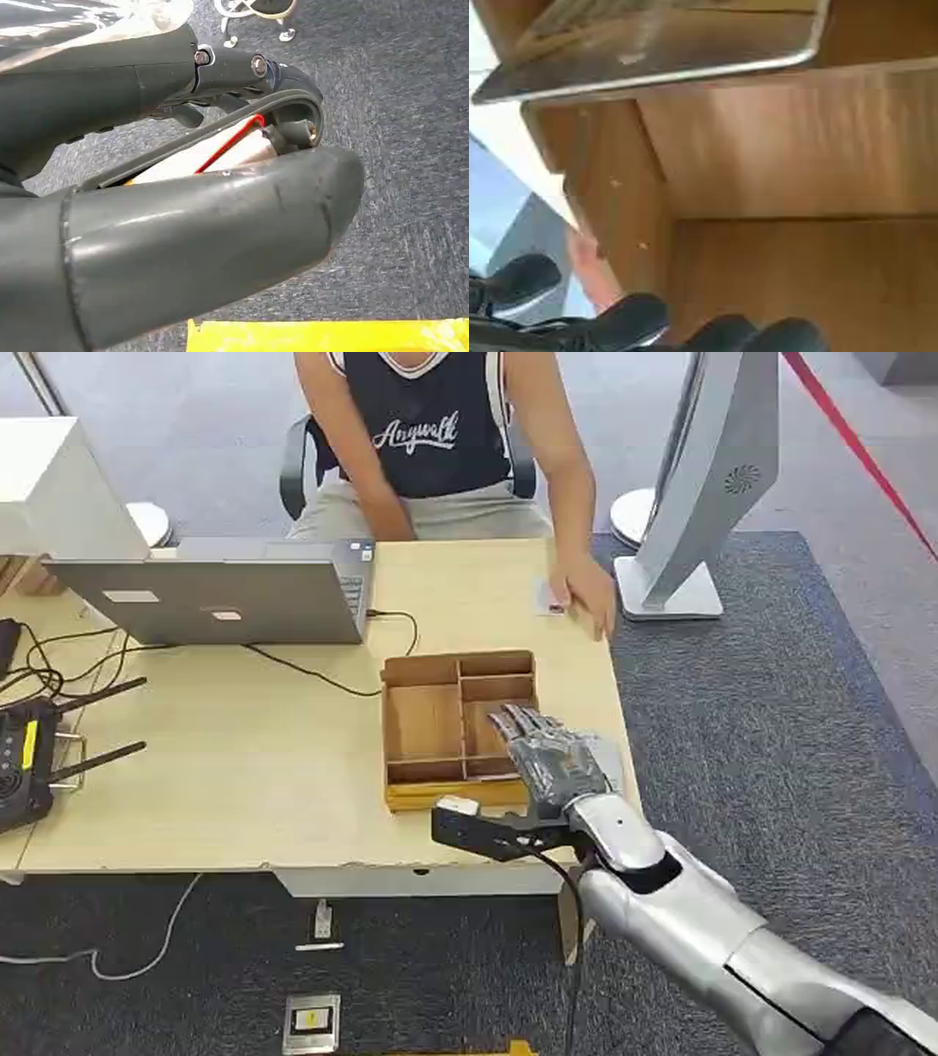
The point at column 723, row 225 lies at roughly 26.0 centimetres from the camera.
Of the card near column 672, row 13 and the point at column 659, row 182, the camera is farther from the point at column 659, row 182.
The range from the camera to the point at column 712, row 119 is 23.2 centimetres.
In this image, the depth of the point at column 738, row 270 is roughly 24.9 centimetres.
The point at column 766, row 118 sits 22.6 centimetres from the camera.
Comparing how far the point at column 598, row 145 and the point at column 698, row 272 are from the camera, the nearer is the point at column 598, row 145.
